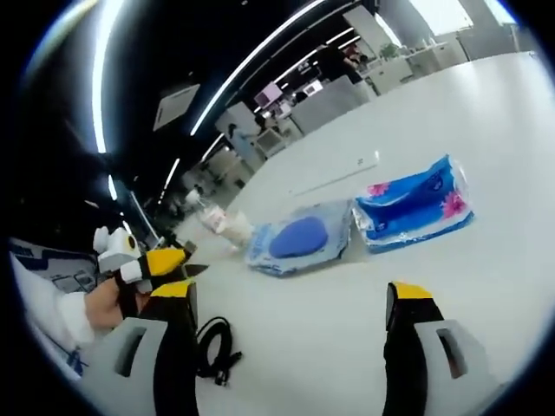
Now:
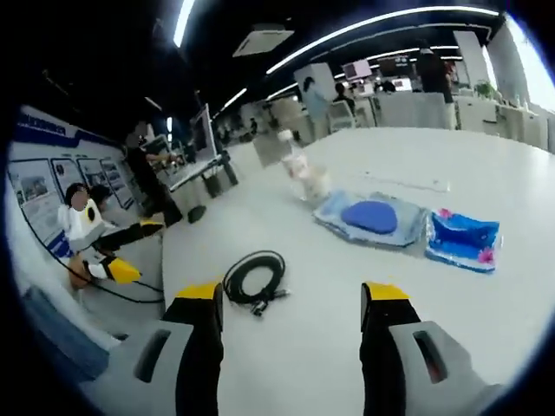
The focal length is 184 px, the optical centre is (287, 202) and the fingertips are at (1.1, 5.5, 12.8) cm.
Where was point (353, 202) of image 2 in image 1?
[278, 231]
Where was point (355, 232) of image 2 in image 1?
[286, 264]
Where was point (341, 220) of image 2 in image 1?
[271, 257]
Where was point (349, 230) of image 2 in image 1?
[281, 265]
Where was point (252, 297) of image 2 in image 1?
[212, 369]
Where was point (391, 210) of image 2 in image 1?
[317, 220]
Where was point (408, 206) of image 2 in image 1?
[334, 206]
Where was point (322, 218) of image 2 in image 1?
[252, 264]
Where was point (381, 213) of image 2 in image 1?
[308, 229]
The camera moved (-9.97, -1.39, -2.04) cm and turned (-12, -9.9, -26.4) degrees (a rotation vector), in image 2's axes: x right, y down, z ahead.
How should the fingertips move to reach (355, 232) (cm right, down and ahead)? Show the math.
Same point in image 1: (286, 264)
Lens distortion: too large to triangulate
Estimated depth ≈ 29.5 cm
Right of the camera ≈ 11.6 cm
Down from the camera ≈ 5.1 cm
Offset = (right, down, depth) - fingertips = (11.6, 5.1, 29.5) - (1.1, 5.5, 12.8) = (10.5, -0.4, 16.7) cm
Would the fingertips close on that exact spot? no
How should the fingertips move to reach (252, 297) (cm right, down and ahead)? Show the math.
Same point in image 1: (212, 369)
Lens distortion: too large to triangulate
Estimated depth ≈ 23.3 cm
Right of the camera ≈ -5.0 cm
Down from the camera ≈ 13.5 cm
Offset = (right, down, depth) - fingertips = (-5.0, 13.5, 23.3) - (1.1, 5.5, 12.8) = (-6.1, 8.0, 10.5) cm
Would the fingertips close on that exact spot? no
